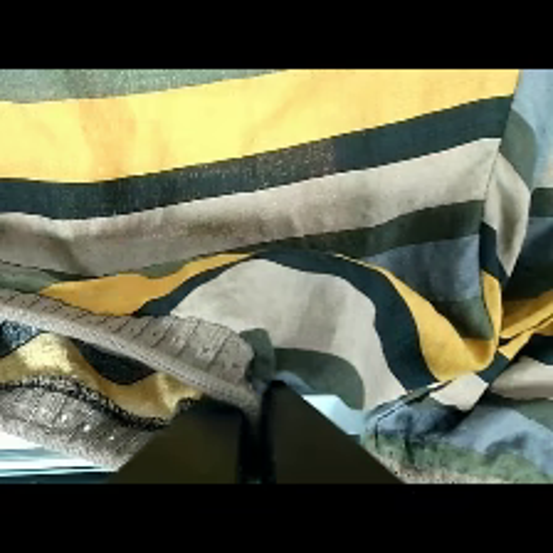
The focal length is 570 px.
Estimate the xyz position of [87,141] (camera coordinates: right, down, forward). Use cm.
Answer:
(-5.9, -6.4, 21.8)

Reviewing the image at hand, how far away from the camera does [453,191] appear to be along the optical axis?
214mm

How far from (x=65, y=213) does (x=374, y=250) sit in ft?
0.42

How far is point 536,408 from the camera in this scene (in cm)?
25.4

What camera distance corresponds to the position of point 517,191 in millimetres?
208

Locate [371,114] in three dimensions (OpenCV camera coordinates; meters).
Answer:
(0.047, -0.070, 0.205)

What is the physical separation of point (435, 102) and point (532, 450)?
16.1cm

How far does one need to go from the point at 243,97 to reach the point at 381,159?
5.7cm

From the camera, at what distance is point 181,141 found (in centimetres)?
21.9

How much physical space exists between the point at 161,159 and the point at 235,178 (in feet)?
0.10

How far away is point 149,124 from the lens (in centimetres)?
21.6

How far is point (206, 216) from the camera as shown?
23.2cm

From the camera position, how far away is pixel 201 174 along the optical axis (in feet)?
0.74

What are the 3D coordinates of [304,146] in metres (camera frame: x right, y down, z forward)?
(0.024, -0.061, 0.215)

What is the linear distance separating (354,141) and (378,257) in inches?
1.98

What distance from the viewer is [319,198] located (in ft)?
0.73

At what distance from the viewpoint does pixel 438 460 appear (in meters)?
0.27

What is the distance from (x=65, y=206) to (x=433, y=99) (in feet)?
0.48
